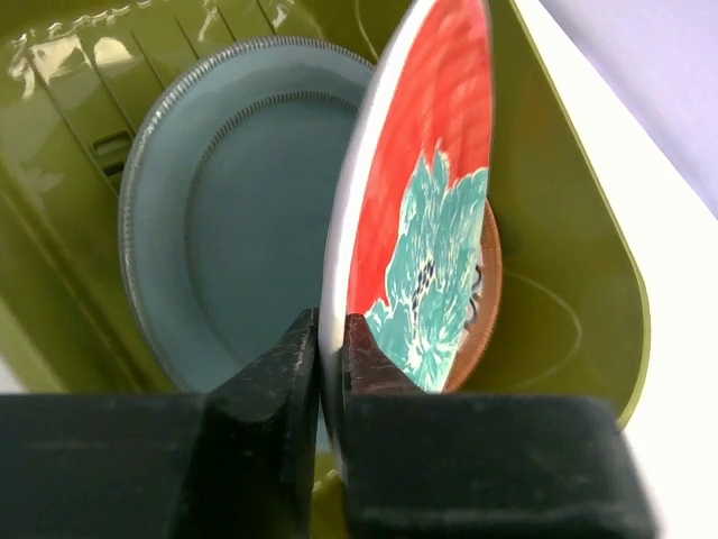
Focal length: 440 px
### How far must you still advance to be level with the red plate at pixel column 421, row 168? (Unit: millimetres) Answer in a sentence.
The forward distance from the fingertips along the tool axis to the red plate at pixel column 421, row 168 is 83 mm.

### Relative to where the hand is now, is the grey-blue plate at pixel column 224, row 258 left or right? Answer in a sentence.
To bring the tool in line with the grey-blue plate at pixel column 224, row 258, nudge it left.

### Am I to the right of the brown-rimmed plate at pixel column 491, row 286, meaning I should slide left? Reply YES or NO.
NO

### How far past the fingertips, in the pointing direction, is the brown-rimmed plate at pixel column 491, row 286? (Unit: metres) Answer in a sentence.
The approach-axis offset between the TCP and the brown-rimmed plate at pixel column 491, row 286 is 0.099 m.

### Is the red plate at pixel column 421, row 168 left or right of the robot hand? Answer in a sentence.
From the hand's current position, the red plate at pixel column 421, row 168 is to the right.

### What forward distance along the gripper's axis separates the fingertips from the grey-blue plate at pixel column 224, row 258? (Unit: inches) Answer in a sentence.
Counting only the direction the gripper points, the grey-blue plate at pixel column 224, row 258 is ahead of the jaw tips by 2.5 in.

